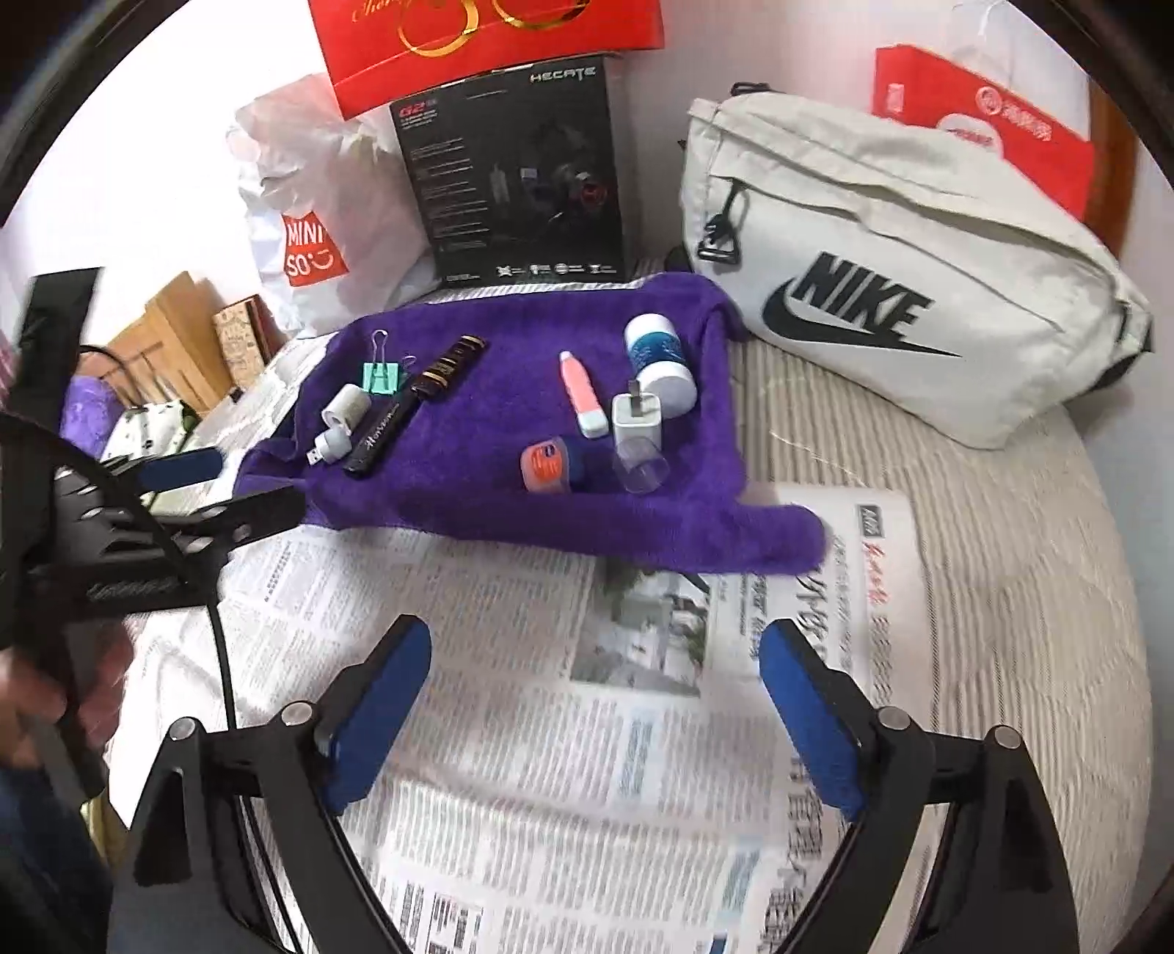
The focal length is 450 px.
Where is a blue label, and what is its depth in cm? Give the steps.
Pixel: (658, 346)
Edge pixels: (629, 356), (680, 345)
Span in pixels = √((680 − 629)² + (356 − 345)²) = 52 px
True span ≈ 3.4 cm
Depth = focal length × true span / span in pixels = 450 × 3.4 / 52 = 29.4 cm
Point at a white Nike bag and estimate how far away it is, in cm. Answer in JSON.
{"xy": [894, 256], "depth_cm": 20.9}
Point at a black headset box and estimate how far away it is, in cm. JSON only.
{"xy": [519, 157], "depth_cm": 31.7}
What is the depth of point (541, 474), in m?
0.24
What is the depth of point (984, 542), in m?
0.20
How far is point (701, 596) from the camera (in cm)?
21.4
